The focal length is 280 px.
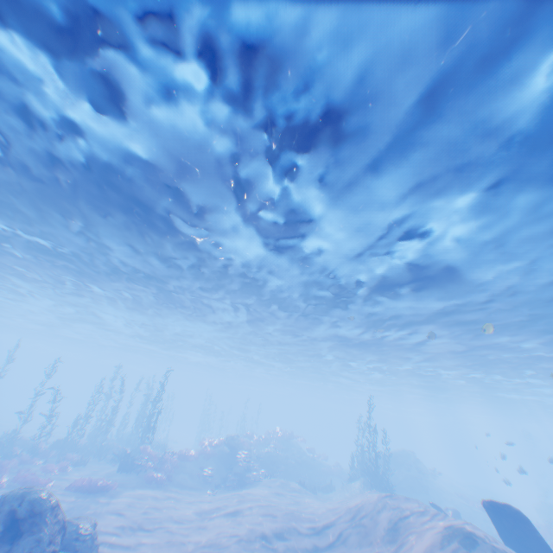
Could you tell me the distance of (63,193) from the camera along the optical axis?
12.0 m

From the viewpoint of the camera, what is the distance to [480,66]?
585 cm

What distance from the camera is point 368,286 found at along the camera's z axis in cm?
1524

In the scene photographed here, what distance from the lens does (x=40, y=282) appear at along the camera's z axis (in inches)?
930

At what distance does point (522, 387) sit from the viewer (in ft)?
100.0

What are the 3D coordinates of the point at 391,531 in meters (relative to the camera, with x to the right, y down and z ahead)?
(4.68, 10.35, 11.21)

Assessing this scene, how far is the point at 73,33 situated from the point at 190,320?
23.4 metres

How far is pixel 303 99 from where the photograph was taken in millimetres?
6996

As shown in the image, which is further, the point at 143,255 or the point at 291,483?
the point at 291,483

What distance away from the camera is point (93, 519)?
10836 mm

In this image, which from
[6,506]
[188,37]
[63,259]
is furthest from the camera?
[63,259]

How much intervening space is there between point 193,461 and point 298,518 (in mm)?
12938

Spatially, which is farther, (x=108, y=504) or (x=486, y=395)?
(x=486, y=395)

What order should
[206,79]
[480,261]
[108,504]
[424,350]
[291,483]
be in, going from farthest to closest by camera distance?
[424,350] > [291,483] > [108,504] > [480,261] > [206,79]

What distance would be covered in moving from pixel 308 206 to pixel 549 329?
17.3 metres

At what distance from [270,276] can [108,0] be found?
1210cm

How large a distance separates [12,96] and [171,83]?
522cm

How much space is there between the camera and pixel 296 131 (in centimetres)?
780

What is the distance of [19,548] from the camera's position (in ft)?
25.5

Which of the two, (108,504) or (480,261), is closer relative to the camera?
(480,261)

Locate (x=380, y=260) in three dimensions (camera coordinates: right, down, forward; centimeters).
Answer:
(483, -74, 1283)

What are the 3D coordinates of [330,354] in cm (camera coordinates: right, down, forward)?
(599, 867, 3067)

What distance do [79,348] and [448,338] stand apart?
235 ft
